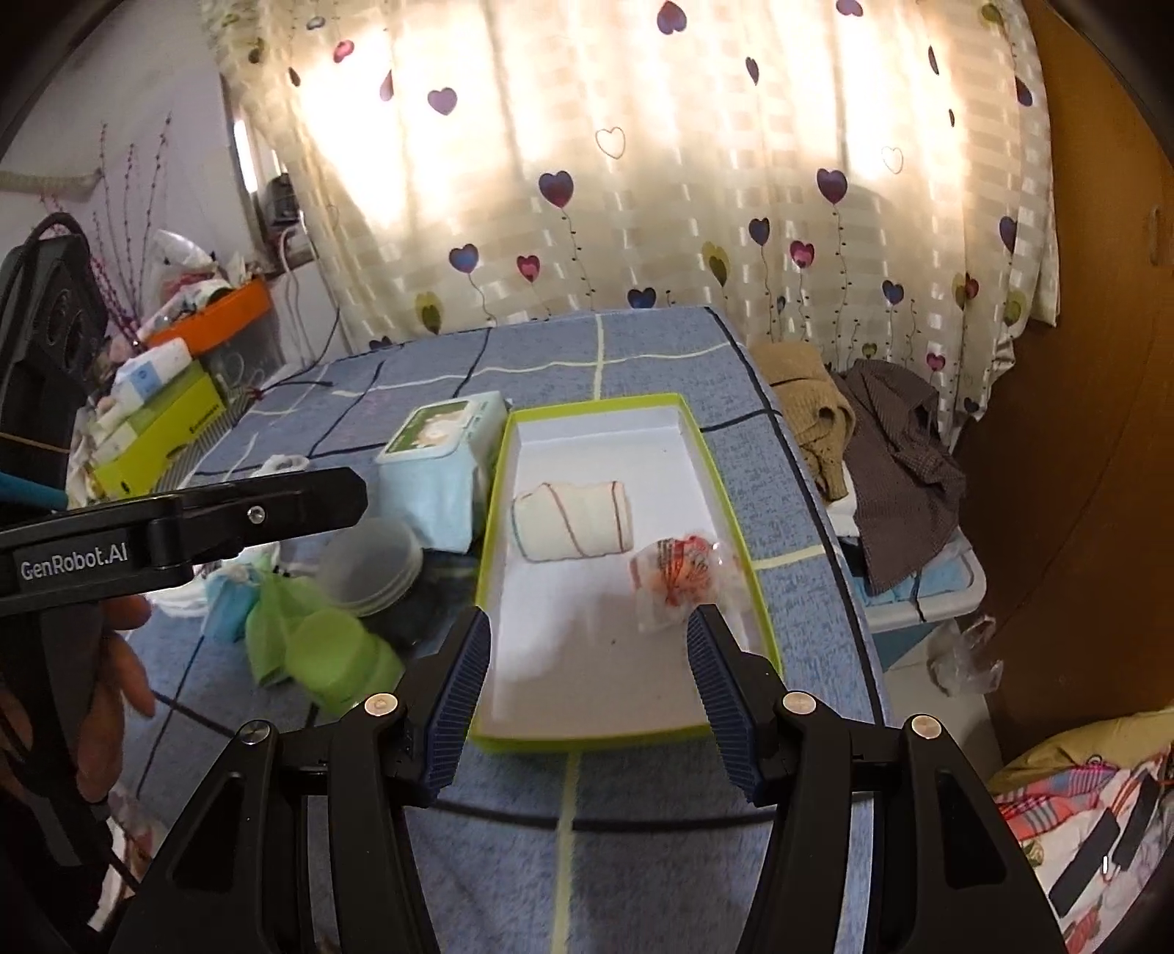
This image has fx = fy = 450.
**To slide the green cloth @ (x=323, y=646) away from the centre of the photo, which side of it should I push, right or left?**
Right.

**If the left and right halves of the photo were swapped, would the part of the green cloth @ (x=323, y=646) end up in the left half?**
No.

